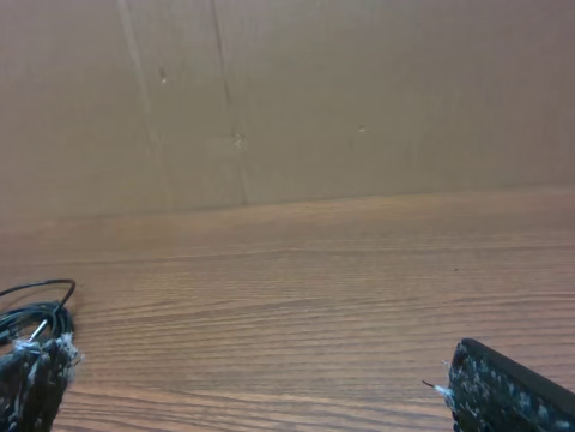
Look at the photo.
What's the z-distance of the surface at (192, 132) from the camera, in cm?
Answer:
About 60.8 cm from the camera.
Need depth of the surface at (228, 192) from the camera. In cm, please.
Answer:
64.5 cm or so.
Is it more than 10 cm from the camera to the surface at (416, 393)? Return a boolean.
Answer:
True
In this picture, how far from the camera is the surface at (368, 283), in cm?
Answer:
Around 42.6 cm.
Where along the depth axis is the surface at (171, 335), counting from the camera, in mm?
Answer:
It's 385 mm away.
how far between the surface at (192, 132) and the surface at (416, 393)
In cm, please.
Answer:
About 47.7 cm apart.
